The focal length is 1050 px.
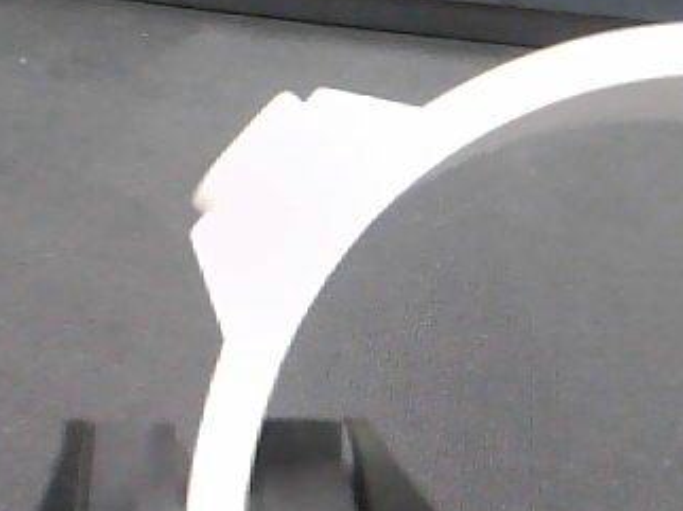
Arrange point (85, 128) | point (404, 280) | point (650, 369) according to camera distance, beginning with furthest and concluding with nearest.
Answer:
1. point (85, 128)
2. point (404, 280)
3. point (650, 369)

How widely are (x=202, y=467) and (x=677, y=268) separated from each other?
0.67m

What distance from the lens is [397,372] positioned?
2.044 ft

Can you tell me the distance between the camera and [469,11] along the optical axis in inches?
40.08

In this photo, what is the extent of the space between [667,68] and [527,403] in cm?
48.7

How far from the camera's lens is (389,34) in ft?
3.41

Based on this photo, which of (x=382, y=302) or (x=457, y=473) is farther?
(x=382, y=302)

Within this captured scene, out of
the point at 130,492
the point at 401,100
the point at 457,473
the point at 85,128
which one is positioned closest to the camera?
the point at 130,492

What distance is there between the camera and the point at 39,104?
2.858 ft

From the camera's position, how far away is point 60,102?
34.54 inches

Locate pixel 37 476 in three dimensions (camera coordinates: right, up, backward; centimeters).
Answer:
(-15.6, -11.4, -53.2)

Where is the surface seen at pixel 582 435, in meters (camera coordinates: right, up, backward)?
(0.128, -0.097, -0.593)

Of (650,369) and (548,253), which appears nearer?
(650,369)

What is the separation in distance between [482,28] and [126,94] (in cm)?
35.4

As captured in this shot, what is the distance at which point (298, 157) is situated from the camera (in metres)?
0.18

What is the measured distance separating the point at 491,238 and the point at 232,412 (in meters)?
0.65

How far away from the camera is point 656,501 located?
0.56 m

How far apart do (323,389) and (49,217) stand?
256 mm

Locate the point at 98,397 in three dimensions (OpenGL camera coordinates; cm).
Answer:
(-13.6, -8.0, -58.3)

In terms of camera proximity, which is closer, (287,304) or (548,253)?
(287,304)

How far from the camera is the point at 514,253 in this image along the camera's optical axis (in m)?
0.74

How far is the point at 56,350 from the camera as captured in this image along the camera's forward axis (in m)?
0.61

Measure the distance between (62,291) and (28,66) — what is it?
350 millimetres
